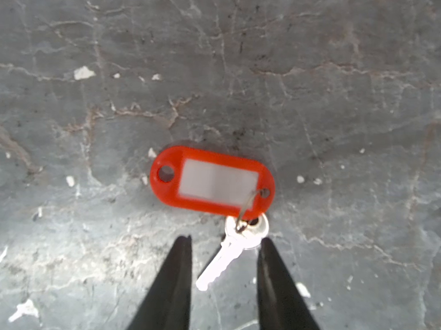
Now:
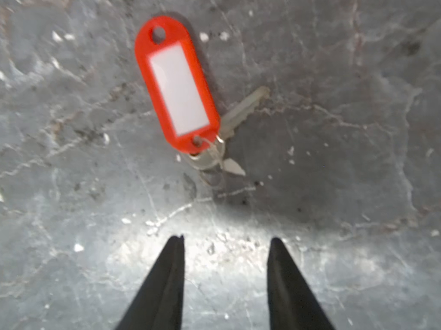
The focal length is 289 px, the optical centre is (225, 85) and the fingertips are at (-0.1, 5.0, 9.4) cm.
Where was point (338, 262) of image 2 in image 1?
out of view
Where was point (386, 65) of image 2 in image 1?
[427, 222]
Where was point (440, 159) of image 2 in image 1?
out of view
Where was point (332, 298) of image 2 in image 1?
out of view
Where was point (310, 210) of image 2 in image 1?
[354, 326]
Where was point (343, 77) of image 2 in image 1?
[398, 227]
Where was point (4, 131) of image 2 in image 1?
[60, 241]
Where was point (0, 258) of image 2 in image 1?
out of view
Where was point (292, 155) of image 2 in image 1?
[350, 282]
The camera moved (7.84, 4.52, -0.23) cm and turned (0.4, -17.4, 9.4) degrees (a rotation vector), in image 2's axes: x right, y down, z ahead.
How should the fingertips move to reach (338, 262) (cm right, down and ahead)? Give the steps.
Match in image 1: out of view, so can't triangulate
Estimated depth ≈ 10.6 cm
Right of the camera ≈ 4.2 cm
Down from the camera ≈ 6.1 cm
Offset = (right, down, depth) − fingertips = (4.2, 6.1, 10.6) − (-0.1, 5.0, 9.4) = (4.3, 1.1, 1.2) cm
Between the fingers? maybe
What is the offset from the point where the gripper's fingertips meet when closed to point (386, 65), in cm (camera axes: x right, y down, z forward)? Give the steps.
Match in image 1: (427, 222)
Lens distortion: small
Without the rotation = (427, 222) rotated by (-0.4, 17.4, -9.4) degrees = (633, 218)
Parallax in x = 633 − 386 = 247 px
Pixels from centre = 633 − 225 = 408 px
Depth = (focal length × move right − pixels from centre × move ahead) ÷ parallax = (289 × 7.84 − 408 × (-0.23)) ÷ 247 = (2265.76 − (-93.84)) ÷ 247 = 2359.6 ÷ 247 = 9.6 cm
Right of the camera = (x − centre x) × depth ÷ focal length = (386 − 225) × 9.6 ÷ 289 = 5.3 cm
Down from the camera = (y − centre y) × depth ÷ focal length = (65 − 85) × 9.6 ÷ 289 = -0.7 cm
Offset = (right, down, depth) − fingertips = (5.3, -0.7, 9.6) − (-0.1, 5.0, 9.4) = (5.4, -5.7, 0.2) cm
Between the fingers? no
